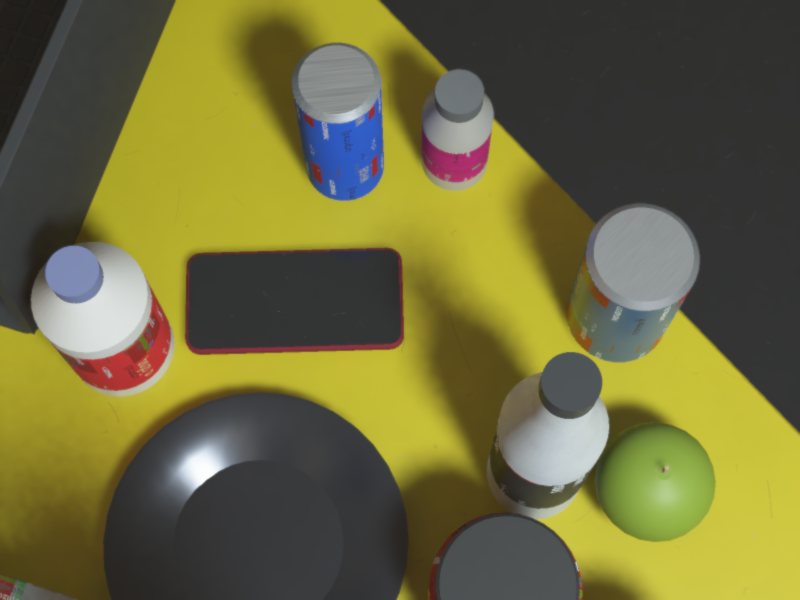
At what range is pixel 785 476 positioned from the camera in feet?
3.106

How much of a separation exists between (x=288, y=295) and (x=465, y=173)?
0.463ft

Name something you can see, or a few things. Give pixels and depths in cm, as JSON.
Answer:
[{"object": "bottle", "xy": [456, 131], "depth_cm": 92.7}]

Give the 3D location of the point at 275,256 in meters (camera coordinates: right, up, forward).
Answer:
(-0.082, 0.029, 0.985)

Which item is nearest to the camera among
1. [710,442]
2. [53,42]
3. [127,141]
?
[53,42]

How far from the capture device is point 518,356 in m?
0.972

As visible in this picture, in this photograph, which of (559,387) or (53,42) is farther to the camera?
(53,42)

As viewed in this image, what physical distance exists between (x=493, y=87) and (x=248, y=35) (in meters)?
0.928

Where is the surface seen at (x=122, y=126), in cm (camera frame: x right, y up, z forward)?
(-19.0, 11.9, 101.8)

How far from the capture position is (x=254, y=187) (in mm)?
1009

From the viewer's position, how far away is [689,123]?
6.304ft

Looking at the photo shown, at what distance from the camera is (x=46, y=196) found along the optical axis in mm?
886

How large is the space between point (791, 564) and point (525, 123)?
107.1cm

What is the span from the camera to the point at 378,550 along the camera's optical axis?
3.022ft

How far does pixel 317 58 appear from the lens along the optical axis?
889 millimetres

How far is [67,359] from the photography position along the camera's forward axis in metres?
0.900

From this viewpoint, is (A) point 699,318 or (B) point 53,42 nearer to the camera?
(B) point 53,42

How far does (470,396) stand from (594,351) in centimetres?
8.5
